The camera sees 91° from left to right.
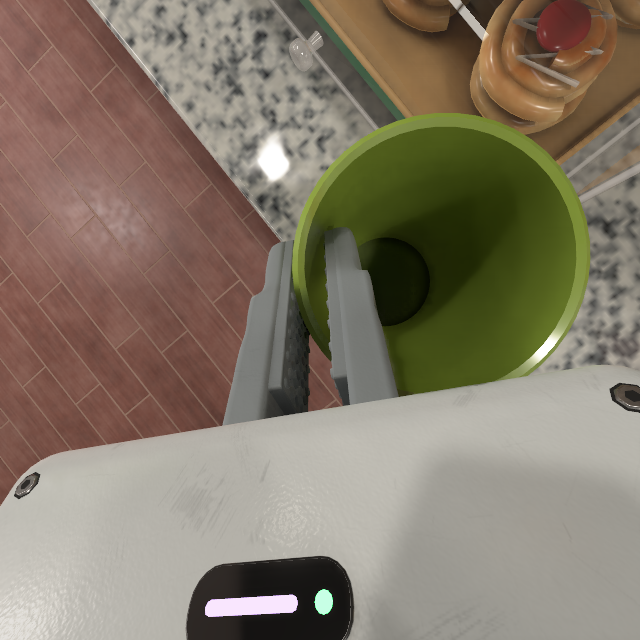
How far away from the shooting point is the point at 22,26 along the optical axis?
49.93 inches

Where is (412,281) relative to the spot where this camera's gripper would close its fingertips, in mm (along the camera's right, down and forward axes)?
(68, 9, 82)

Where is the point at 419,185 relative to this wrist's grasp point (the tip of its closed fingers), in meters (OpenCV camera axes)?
(0.046, -0.022, -0.005)

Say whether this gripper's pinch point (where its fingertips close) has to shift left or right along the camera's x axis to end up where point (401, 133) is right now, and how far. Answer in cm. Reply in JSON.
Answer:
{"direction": "right", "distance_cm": 2.7}

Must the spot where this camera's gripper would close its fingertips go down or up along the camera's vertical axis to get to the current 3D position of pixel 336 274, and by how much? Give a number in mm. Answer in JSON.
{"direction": "down", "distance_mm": 23}

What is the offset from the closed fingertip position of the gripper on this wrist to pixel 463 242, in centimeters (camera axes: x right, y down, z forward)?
(7.6, -0.3, 1.9)

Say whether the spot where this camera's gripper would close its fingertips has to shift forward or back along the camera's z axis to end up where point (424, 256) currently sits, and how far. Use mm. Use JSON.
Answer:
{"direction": "forward", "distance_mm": 77}

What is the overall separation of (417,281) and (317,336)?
0.472 feet

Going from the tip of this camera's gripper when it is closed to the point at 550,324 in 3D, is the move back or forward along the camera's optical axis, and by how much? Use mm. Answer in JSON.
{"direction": "back", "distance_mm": 42}

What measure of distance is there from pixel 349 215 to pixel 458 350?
7.8 cm

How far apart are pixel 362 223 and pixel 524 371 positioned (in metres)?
0.111

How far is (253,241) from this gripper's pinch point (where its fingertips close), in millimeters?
1149

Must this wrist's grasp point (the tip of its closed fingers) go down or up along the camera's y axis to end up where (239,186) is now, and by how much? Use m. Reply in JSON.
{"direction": "up", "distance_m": 0.092}

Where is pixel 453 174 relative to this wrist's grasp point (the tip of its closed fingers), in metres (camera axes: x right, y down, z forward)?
(0.054, -0.020, -0.020)

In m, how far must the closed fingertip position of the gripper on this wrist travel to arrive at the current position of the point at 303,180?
0.179

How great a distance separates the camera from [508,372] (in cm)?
10.0

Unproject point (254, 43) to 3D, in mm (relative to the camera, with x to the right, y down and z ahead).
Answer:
(-61, -257, 290)

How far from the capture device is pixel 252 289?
1239 millimetres

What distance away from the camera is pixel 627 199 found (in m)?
0.267

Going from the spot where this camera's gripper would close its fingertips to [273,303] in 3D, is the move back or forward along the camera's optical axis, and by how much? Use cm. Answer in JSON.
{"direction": "back", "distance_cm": 4.7}
